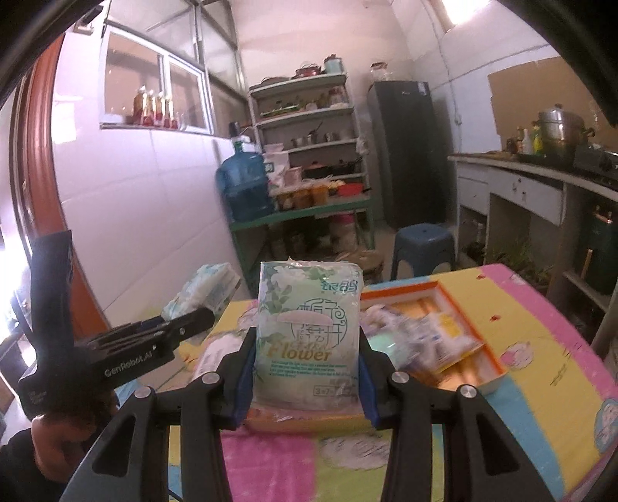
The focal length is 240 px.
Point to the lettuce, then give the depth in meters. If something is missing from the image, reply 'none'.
none

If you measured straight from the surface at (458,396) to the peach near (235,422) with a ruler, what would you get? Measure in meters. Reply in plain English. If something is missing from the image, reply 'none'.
none

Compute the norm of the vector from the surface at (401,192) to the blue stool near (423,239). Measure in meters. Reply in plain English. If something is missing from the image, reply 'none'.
The real-world distance between the surface at (401,192) and the blue stool near (423,239) is approximately 1.229 meters.

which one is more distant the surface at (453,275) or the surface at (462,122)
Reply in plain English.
Of the pair the surface at (453,275) and the surface at (462,122), the one farther out is the surface at (462,122).

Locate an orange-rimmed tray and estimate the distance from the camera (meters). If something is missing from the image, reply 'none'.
(443,295), 0.355 meters

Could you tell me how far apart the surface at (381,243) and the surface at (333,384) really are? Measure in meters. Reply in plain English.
The straight-line distance between the surface at (381,243) and the surface at (333,384) is 2.085 meters.

